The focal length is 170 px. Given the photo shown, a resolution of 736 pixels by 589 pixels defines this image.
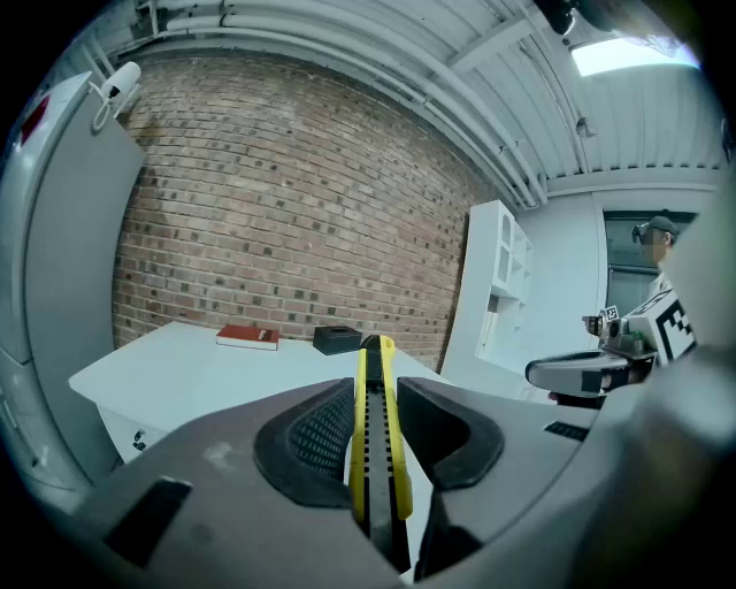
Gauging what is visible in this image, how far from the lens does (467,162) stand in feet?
4.376

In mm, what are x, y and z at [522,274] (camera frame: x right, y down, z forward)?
(1431, -187, 1327)

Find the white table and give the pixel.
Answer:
(171, 368)

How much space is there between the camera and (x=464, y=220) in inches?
51.38

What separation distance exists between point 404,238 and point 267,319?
88.2 cm

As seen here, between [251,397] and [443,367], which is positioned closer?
[251,397]

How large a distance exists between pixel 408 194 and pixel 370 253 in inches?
19.74

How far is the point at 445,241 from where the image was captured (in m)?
1.210

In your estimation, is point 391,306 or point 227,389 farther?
point 391,306

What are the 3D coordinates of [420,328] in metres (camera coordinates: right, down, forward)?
(0.337, 0.236, 1.150)

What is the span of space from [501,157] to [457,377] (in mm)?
2005

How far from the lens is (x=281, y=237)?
0.732 m

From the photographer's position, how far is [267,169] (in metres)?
0.659

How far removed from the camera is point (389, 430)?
0.095m

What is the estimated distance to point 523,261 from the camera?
1323mm

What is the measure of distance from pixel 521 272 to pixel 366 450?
1906mm

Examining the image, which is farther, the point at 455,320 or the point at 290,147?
the point at 455,320

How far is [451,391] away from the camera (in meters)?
0.080
